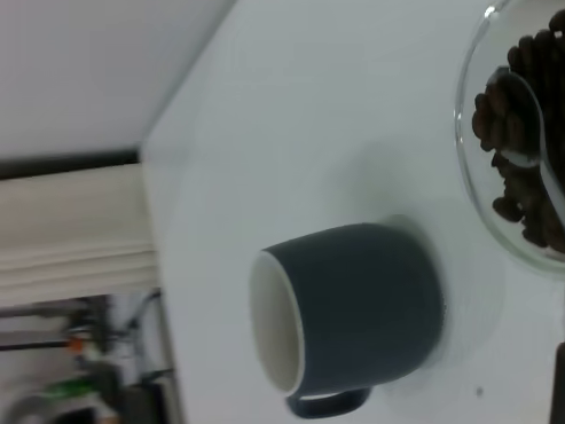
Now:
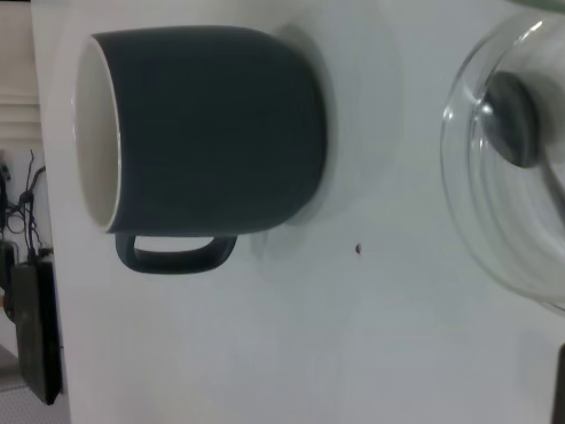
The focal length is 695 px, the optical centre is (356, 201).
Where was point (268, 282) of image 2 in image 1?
[401, 415]
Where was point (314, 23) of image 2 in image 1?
[421, 215]
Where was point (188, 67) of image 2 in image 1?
[337, 268]
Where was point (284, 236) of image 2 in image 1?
[412, 377]
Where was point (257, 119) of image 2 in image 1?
[391, 299]
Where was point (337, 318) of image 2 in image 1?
out of view
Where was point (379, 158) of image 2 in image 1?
[490, 322]
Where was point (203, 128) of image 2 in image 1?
[354, 314]
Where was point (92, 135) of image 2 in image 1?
[262, 319]
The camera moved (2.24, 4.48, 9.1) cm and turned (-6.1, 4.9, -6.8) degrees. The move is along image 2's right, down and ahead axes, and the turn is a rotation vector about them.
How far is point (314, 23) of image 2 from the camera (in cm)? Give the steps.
Same point in image 1: (421, 215)
Lens distortion: small
Without the rotation = (421, 215) rotated by (6.1, -4.9, 6.8) degrees = (364, 145)
Shift in y = 145 − 23 = 122 px
Pixels from centre = 145 − 201 = -56 px
Depth = (focal length × move down − pixels from centre × move ahead) ÷ shift = (695 × 4.48 − (-56) × 9.1) ÷ 122 = (3113.6 − (-509.6)) ÷ 122 = 3623.2 ÷ 122 = 29.7 cm
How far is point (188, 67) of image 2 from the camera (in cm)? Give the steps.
Same point in image 1: (337, 268)
Lens distortion: small
Without the rotation = (337, 268) rotated by (6.1, -4.9, 6.8) degrees = (274, 188)
Shift in y = 188 − 67 = 121 px
Pixels from centre = 188 − 201 = -13 px
Depth = (focal length × move down − pixels from centre × move ahead) ÷ shift = (695 × 4.48 − (-13) × 9.1) ÷ 121 = (3113.6 − (-118.3)) ÷ 121 = 3231.9 ÷ 121 = 26.7 cm
